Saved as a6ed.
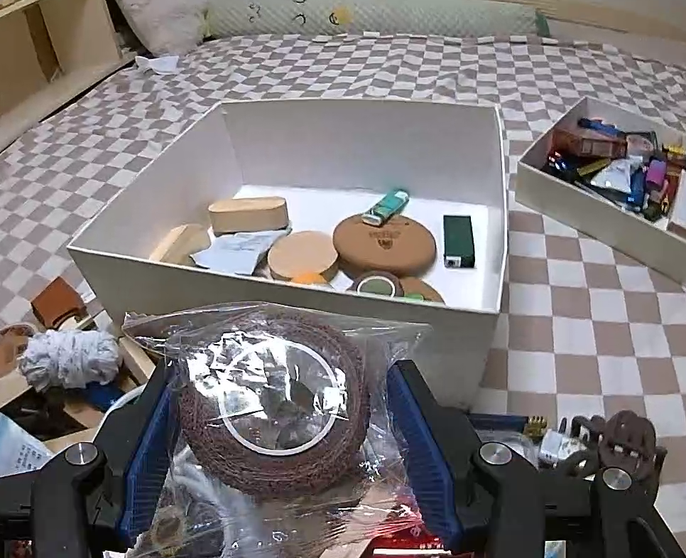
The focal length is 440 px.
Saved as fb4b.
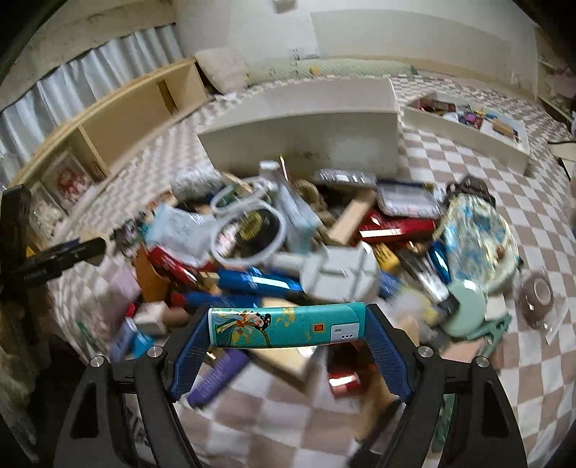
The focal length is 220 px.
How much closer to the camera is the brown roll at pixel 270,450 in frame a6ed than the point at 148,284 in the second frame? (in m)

0.119 metres.

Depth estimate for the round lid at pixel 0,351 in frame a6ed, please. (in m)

0.333 metres.

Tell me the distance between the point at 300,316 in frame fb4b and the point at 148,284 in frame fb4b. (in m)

0.209 metres.

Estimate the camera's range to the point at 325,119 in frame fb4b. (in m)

0.227 metres.

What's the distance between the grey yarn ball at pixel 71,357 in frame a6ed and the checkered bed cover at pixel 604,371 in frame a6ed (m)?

0.405 metres.

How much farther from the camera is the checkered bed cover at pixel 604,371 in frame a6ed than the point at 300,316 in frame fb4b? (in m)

0.196 metres.

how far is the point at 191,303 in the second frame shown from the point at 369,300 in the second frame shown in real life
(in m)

0.157 metres.

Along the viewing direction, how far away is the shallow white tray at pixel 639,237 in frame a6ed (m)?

0.362 metres.

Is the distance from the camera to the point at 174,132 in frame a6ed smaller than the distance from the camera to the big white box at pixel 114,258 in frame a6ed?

No.

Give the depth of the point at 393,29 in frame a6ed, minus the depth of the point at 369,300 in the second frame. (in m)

0.772 metres.

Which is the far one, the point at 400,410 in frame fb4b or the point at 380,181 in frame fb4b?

The point at 380,181 in frame fb4b.

